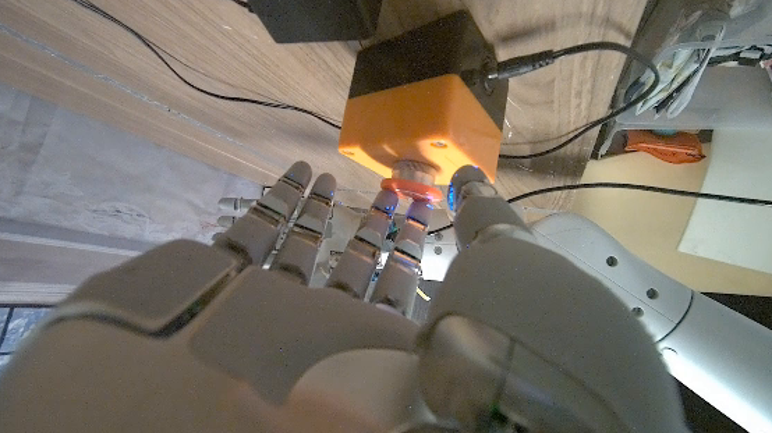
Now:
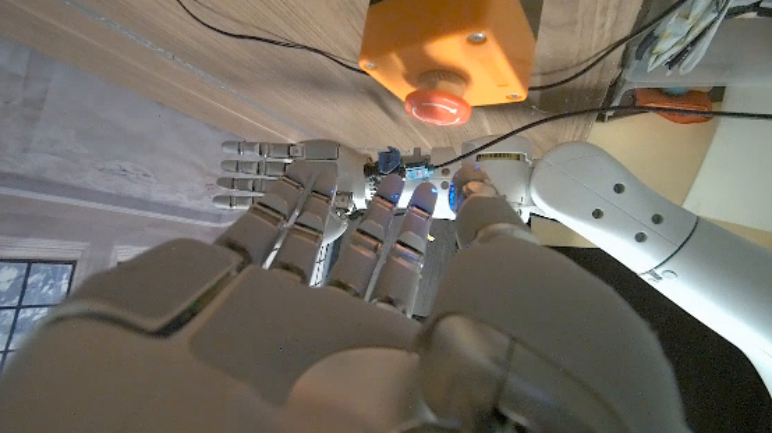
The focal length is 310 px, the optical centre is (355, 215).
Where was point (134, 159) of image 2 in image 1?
[128, 200]
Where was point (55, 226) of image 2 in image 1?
[41, 269]
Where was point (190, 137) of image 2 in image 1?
[186, 176]
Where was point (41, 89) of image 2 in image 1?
[39, 134]
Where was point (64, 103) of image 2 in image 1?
[62, 147]
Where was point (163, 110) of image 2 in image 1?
[161, 151]
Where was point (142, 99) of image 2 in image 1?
[140, 141]
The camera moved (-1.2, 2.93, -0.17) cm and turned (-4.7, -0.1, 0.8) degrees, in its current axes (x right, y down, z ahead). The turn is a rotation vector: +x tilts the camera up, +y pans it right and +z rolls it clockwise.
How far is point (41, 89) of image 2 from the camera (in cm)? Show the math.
In image 1: (39, 134)
Lens distortion: small, but non-square pixels can throw off triangulation
Estimated depth ≈ 48.8 cm
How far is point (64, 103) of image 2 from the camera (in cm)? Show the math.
In image 1: (62, 147)
Lens distortion: small, but non-square pixels can throw off triangulation
Estimated depth ≈ 51.2 cm
